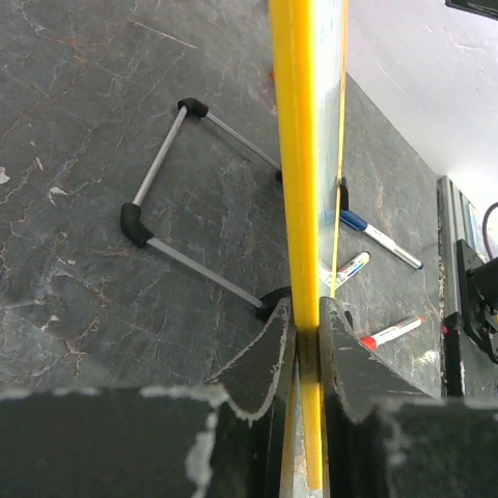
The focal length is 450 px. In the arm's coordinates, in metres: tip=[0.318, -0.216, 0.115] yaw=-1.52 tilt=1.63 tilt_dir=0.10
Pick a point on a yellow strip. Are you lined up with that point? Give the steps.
Yellow strip: pixel (300, 238)
Spot straight below the gripper: (157, 414)
Offset right in the image: about -0.036 m, ignoring height (the point only appears right of the landing spot because of the viewpoint)
Offset up in the image: about -0.023 m, ignoring height (the point only appears above the landing spot because of the viewpoint)
Image right, in the arm's axes = (cos(yaw), sin(yaw)) = (cos(-1.52), sin(-1.52)) = (0.051, -0.999)
Image up, in the arm's axes = (-sin(yaw), cos(yaw)) = (0.999, 0.051)
Move = offset right * image right + offset up * image up = -0.036 * (0.051, -0.999) + (-0.023) * (0.999, 0.051) = (-0.025, 0.035) m
Target = tip + move = (0.318, -0.216) + (-0.025, 0.035) = (0.293, -0.181) m
Distance to move = sqrt((-0.025)^2 + 0.035^2) = 0.043 m
Lined up (within 0.02 m)? 0.043 >= 0.02, so no
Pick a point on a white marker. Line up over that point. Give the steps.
White marker: pixel (394, 331)
Spot straight below the gripper: (157, 414)
Offset right in the image: about 0.193 m
Offset up in the image: about 0.133 m
Image right, in the arm's axes = (cos(yaw), sin(yaw)) = (cos(-1.52), sin(-1.52)) = (0.051, -0.999)
Image up, in the arm's axes = (-sin(yaw), cos(yaw)) = (0.999, 0.051)
Move = offset right * image right + offset up * image up = 0.193 * (0.051, -0.999) + 0.133 * (0.999, 0.051) = (0.143, -0.186) m
Target = tip + move = (0.318, -0.216) + (0.143, -0.186) = (0.461, -0.402) m
Distance to move = sqrt(0.143^2 + (-0.186)^2) = 0.235 m
Lined up before moving (within 0.02 m)? 0.235 >= 0.02, so no
